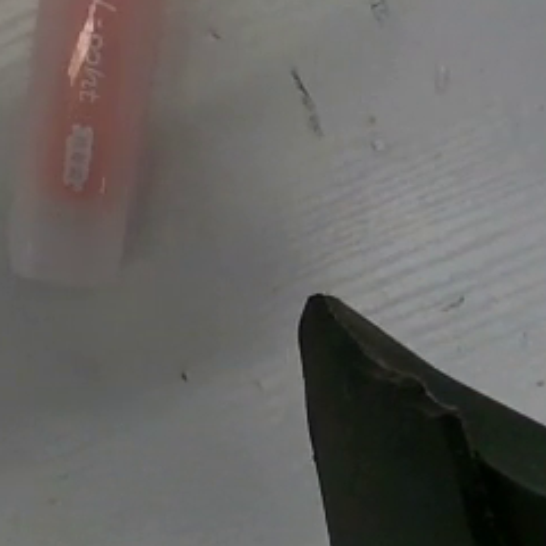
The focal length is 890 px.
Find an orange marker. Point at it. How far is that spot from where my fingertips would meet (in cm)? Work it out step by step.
Where the fingertips would meet: pixel (106, 317), depth ≈ 14.9 cm
Orange marker: pixel (101, 12), depth ≈ 17.3 cm
Ahead = object depth - fingertip depth = 17.3 - 14.9 = 2.4 cm
Right of the fingertips ≈ -0.2 cm
Down from the fingertips ≈ -5.6 cm
Straight-line distance = √(ahead² + right² + down²) = √(2.4² + (-0.2)² + (-5.6)²) = 6.1 cm
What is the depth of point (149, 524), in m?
0.206
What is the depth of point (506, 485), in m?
0.073
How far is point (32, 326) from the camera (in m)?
0.196
